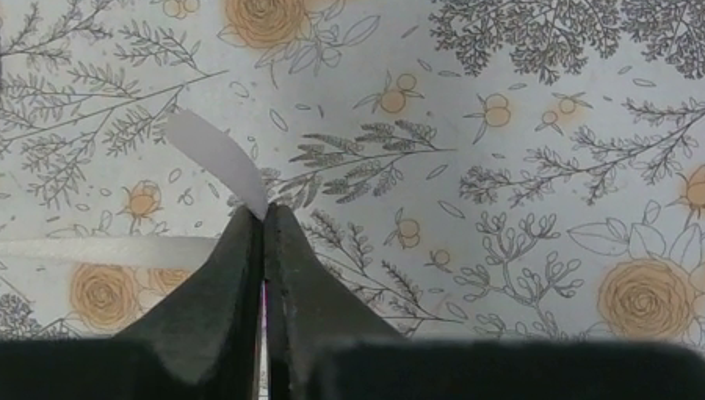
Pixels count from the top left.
(1) Could you estimate how far the spot at pixel (202, 176) is from the camera?
Options: 13.2 inches | 28.6 inches | 6.1 inches | 2.8 inches
Solution: 13.2 inches
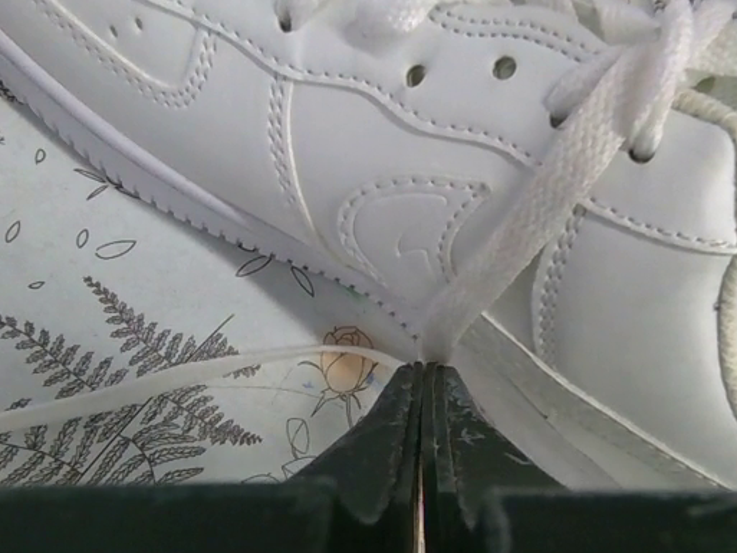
(2) Could you estimate how far the spot at pixel (711, 45) is from the camera?
Options: 5.5 inches | 13.1 inches | 3.5 inches | 8.5 inches
Solution: 3.5 inches
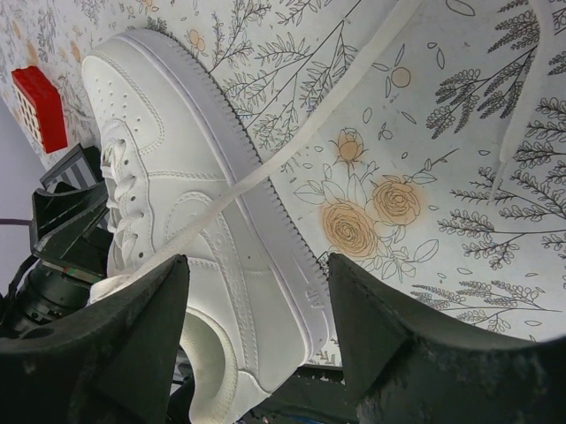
(3) Could you estimate how far the spot at pixel (178, 277) is from the camera?
Options: 0.5 inches | 5.1 inches | 2.3 inches | 1.1 inches
Solution: 5.1 inches
